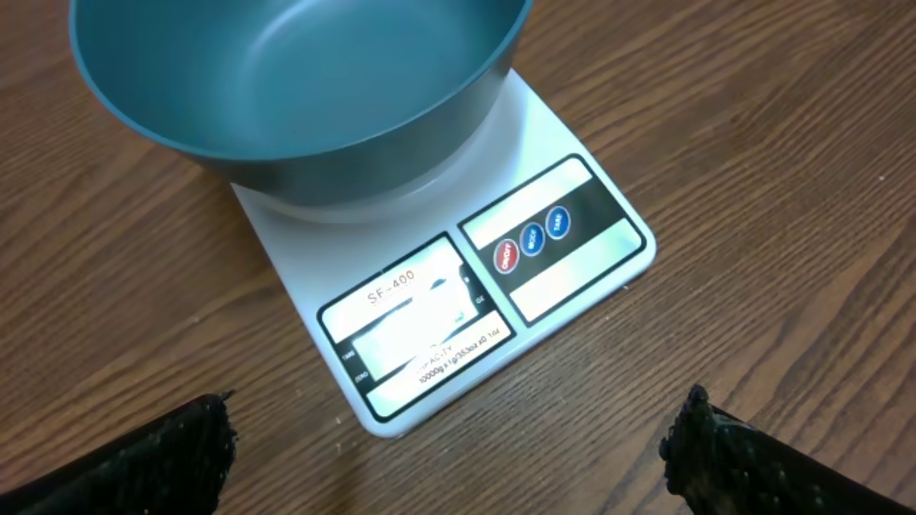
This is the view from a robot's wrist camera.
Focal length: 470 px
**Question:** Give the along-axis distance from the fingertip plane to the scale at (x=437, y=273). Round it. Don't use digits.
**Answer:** eleven centimetres

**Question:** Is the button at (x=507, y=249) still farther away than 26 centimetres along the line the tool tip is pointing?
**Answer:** no

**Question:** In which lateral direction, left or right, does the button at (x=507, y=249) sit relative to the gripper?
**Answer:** right

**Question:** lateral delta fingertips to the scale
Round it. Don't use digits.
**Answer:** one centimetre to the left

